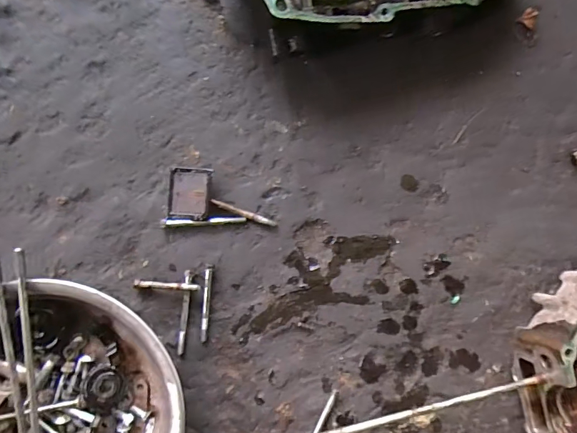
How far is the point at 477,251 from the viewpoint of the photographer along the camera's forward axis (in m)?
0.362

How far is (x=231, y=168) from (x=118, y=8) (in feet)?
0.540

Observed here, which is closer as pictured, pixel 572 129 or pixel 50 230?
pixel 50 230

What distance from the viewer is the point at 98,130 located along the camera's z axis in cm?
34.3

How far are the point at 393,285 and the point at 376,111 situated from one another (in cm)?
15.4

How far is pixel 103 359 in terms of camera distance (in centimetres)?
33.3

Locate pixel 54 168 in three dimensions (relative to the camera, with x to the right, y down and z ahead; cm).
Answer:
(-19.5, -4.0, 34.0)

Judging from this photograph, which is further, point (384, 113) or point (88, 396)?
point (384, 113)

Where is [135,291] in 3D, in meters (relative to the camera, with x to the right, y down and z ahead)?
(-0.128, 0.063, 0.342)

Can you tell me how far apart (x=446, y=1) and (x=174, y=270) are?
306mm

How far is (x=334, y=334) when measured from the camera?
0.352 meters

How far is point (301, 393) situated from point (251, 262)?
0.120 meters

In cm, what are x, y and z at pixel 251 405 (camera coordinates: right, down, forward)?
(-3.1, 16.1, 34.7)

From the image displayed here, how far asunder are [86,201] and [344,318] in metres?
0.240

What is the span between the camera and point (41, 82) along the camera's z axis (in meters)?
0.338

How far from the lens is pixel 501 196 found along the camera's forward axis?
36.6cm

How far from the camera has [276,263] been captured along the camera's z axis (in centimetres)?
35.1

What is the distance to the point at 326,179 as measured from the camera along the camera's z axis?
1.152ft

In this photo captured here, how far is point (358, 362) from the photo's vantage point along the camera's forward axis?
35.4 cm

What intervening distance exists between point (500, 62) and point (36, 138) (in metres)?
0.410
